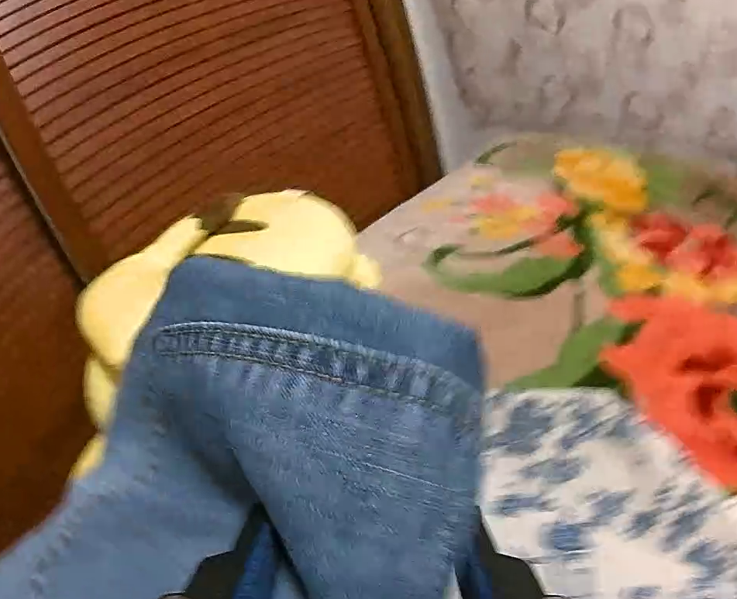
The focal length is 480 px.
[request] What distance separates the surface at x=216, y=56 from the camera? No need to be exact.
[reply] 59 cm
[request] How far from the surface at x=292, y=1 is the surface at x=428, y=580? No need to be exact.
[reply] 79 cm
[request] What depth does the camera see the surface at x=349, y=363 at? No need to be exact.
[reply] 10 cm
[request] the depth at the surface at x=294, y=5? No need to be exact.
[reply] 66 cm
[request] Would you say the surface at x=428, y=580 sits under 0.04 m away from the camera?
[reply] no
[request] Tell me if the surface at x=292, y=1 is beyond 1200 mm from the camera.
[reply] no
